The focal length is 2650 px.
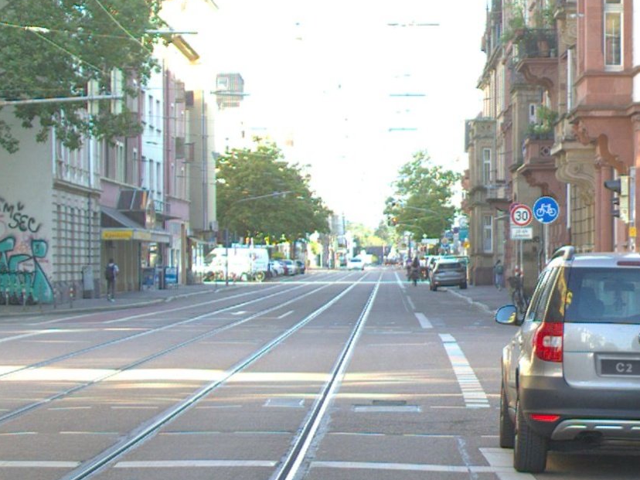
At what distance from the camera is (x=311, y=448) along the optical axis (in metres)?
22.1

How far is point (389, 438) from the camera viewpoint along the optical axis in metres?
23.3

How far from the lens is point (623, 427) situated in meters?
18.5

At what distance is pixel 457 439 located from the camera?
923 inches

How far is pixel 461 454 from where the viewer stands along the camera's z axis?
2149cm
